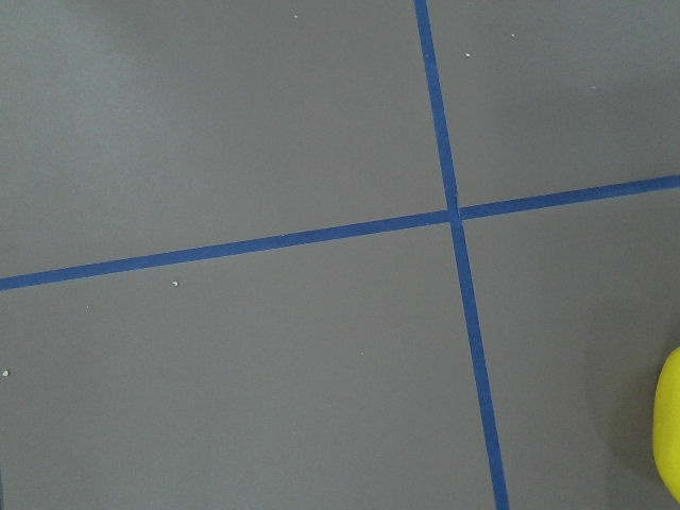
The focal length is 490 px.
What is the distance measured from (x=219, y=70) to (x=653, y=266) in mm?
387

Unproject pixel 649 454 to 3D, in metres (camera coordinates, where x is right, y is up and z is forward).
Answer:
(0.239, -0.152, 0.378)

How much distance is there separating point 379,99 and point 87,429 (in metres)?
0.364

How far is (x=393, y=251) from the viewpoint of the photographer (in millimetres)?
399

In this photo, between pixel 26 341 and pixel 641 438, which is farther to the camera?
pixel 26 341

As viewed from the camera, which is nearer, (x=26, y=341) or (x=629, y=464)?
(x=629, y=464)

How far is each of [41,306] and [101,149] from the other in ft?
0.467

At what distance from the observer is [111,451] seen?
1.327 feet

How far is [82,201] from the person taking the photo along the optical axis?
41.8 cm

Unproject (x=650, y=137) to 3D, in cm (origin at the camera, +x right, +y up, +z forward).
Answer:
(24.8, 9.5, 39.2)

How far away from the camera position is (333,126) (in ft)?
1.340

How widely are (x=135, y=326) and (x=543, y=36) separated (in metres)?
0.412

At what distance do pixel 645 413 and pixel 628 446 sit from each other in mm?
29

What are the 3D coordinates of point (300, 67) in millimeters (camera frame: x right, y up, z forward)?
(-33, 159, 413)

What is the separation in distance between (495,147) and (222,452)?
331 millimetres

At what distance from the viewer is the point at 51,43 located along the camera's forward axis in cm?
42.9

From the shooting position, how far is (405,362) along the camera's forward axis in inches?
15.50

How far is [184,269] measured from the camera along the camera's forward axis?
1.343 feet

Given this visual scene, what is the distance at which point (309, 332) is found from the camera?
1.312 feet

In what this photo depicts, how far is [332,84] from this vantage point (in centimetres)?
41.1
